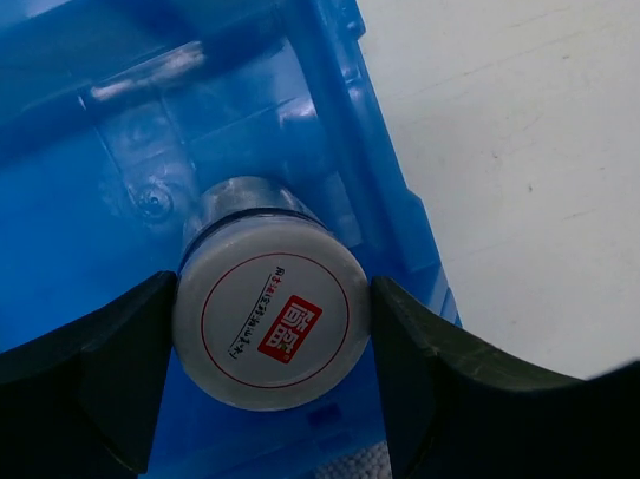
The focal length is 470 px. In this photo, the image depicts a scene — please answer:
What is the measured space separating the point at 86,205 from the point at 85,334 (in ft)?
0.508

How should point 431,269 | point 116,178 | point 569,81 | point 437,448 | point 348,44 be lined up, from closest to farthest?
point 437,448, point 348,44, point 431,269, point 116,178, point 569,81

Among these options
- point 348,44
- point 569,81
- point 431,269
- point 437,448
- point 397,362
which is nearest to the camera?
point 437,448

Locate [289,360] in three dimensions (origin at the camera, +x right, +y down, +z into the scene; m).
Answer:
(-0.009, 0.037, 0.141)

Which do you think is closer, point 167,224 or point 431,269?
point 431,269

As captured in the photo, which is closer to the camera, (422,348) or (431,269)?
(422,348)

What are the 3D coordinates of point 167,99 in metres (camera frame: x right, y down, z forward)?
(-0.073, -0.067, 0.215)

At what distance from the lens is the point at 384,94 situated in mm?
232

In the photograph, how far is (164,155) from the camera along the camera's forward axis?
0.732ft

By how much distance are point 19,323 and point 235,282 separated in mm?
177

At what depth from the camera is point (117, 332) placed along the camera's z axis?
0.095 meters

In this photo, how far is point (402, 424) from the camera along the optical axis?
0.343 ft

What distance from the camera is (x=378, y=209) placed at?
0.204 m

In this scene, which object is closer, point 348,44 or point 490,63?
point 348,44

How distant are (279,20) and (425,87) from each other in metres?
0.079

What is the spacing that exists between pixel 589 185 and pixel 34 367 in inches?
10.93

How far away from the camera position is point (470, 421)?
2.54 inches

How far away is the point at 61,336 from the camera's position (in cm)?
9.0

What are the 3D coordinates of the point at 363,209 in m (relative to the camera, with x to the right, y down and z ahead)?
(0.021, -0.015, 0.233)

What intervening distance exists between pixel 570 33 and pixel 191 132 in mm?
195

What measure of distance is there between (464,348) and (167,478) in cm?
11.5

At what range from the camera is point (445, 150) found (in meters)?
0.245

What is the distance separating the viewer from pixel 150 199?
229 millimetres
